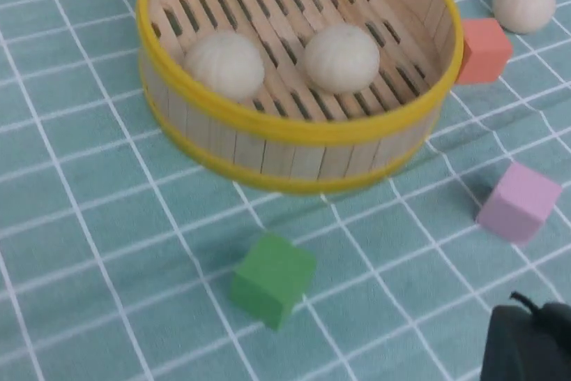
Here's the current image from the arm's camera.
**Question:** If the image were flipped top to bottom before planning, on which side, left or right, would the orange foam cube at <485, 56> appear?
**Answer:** right

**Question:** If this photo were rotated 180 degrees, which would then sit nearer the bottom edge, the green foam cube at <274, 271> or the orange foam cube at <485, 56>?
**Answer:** the orange foam cube

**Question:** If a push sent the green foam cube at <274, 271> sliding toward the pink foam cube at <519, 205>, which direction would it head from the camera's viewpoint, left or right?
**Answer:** right

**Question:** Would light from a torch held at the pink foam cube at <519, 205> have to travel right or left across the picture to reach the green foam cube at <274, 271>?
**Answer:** left

